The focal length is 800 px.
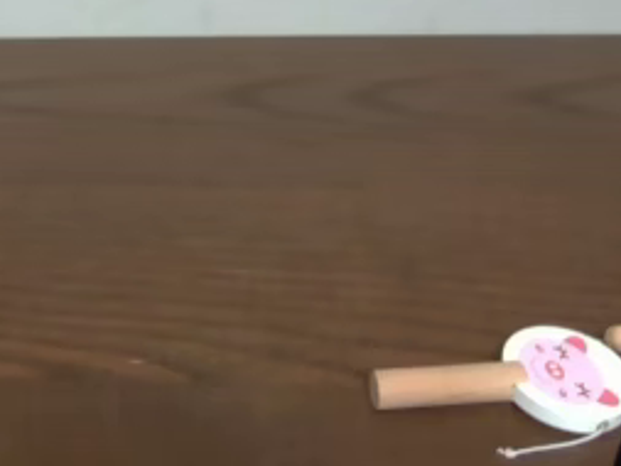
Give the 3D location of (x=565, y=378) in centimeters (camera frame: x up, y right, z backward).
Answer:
(-5.4, 9.5, -31.9)

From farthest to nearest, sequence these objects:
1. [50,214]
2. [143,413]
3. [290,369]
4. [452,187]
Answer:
[452,187], [50,214], [290,369], [143,413]

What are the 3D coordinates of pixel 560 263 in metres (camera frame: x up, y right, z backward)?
(-0.014, 0.117, -0.395)

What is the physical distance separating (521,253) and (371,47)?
244mm

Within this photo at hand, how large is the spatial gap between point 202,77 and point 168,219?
0.542 ft

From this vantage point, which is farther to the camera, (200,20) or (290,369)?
(200,20)

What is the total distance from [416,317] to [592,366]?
0.074 metres

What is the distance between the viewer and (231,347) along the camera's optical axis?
34.2cm

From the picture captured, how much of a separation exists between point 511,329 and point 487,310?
14 mm

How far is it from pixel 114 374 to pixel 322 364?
8.6cm

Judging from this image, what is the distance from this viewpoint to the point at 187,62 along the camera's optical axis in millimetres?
561

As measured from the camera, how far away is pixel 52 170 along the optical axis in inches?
17.54

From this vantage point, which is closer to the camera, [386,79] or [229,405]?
[229,405]

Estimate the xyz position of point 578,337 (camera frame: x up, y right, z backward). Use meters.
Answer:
(-0.041, 0.106, -0.337)

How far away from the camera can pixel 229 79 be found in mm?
540

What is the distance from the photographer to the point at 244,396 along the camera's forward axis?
321mm

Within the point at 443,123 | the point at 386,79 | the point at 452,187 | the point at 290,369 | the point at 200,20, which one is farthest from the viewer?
the point at 200,20

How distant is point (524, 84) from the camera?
1.782 ft

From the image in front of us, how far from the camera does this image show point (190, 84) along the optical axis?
536mm

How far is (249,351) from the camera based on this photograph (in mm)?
341

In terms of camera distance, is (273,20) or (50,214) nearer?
(50,214)

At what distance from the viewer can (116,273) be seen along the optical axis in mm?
377

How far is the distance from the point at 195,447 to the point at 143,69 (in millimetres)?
328
